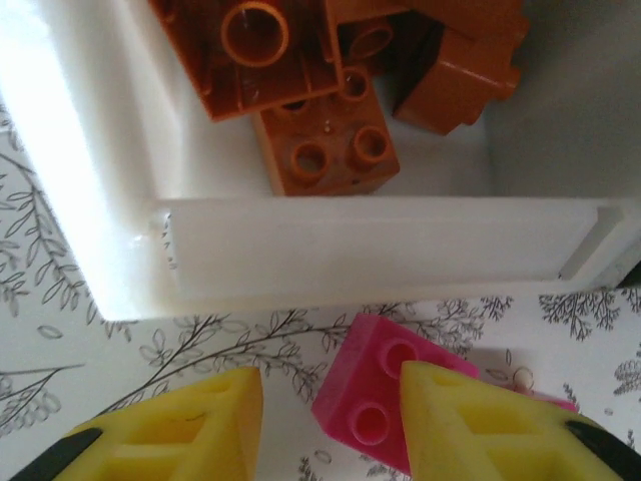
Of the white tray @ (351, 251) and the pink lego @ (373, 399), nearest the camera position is the white tray.
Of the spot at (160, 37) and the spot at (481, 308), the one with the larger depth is the spot at (481, 308).
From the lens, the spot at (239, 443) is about 7.4 cm away.
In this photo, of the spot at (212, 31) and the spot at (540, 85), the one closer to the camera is the spot at (212, 31).
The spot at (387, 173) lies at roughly 10.0 cm from the camera.
